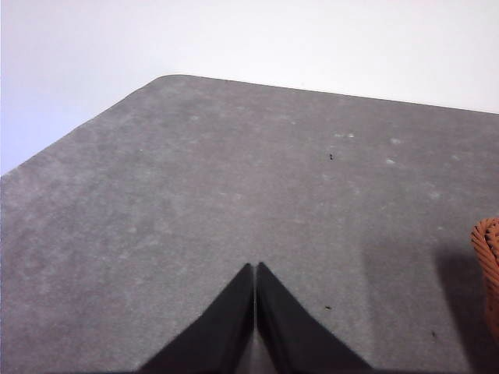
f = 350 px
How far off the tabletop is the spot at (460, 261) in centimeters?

It's 0.0 centimetres up.

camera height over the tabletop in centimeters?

The camera is at 21.5 centimetres.

